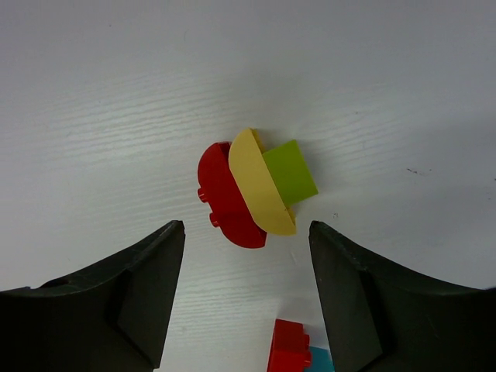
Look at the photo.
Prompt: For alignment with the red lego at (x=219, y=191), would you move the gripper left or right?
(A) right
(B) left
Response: (B) left

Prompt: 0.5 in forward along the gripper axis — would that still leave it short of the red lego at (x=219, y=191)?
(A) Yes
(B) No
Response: (A) Yes

